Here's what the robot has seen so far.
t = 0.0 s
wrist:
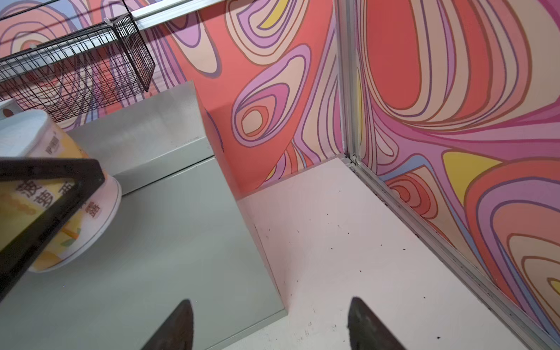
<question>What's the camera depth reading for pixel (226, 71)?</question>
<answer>around 21.6 inches</answer>
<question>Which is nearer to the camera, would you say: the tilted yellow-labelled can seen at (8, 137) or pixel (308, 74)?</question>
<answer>the tilted yellow-labelled can seen at (8, 137)</answer>
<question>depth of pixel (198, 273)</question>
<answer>around 11.2 inches</answer>
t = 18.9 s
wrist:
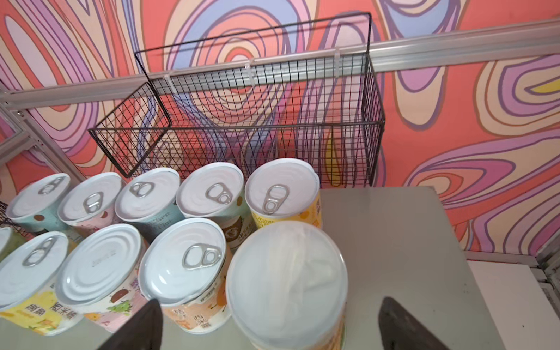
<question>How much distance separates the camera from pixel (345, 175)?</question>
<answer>around 21.0 inches</answer>
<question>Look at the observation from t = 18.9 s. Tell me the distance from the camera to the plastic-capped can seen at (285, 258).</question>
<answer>around 5.9 inches</answer>
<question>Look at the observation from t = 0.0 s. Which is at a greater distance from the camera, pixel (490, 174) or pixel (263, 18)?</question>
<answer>pixel (263, 18)</answer>
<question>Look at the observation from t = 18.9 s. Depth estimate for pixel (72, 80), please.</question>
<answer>around 19.3 inches</answer>
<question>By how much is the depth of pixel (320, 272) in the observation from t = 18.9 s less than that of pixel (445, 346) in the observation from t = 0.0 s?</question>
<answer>8.2 inches</answer>
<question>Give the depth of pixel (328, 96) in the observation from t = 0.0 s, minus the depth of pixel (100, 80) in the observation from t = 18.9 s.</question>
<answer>7.7 inches</answer>
